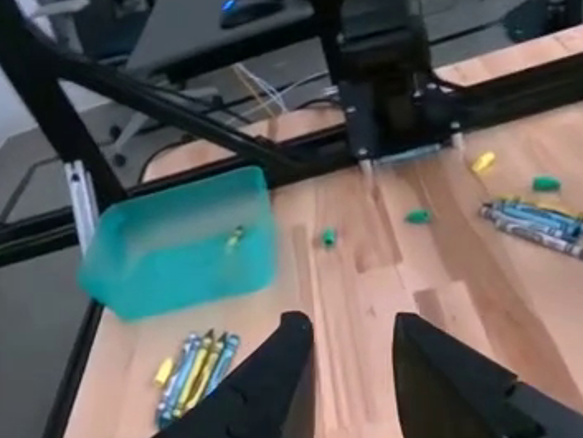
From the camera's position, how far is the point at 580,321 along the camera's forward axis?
15.06 inches

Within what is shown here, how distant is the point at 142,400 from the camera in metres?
0.456

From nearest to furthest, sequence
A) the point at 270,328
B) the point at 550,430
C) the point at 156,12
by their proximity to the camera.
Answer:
1. the point at 550,430
2. the point at 270,328
3. the point at 156,12

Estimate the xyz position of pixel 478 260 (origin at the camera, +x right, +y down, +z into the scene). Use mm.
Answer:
(163, 36, 461)

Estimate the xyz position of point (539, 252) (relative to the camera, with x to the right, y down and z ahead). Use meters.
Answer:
(0.211, 0.028, 0.446)

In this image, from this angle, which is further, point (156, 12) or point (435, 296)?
point (156, 12)

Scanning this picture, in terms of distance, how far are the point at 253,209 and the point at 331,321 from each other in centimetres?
17.8

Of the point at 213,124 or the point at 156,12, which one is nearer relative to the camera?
the point at 213,124

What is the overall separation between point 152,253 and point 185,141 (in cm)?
27.3

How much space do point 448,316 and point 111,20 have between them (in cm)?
283.3

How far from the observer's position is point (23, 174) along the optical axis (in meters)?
3.169

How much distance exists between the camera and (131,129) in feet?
10.059

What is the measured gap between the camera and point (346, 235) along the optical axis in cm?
54.3

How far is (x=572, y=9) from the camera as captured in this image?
2412 mm

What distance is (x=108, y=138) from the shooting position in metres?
3.167

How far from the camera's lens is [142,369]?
48.4cm

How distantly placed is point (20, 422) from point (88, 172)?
1.402m

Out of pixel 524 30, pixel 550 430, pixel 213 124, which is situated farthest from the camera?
pixel 524 30

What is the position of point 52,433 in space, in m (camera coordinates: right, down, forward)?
(-0.206, 0.185, 0.456)

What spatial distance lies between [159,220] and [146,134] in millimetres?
2622

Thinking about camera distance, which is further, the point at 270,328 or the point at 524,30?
the point at 524,30

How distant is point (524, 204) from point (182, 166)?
471mm

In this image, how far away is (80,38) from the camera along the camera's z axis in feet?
8.417
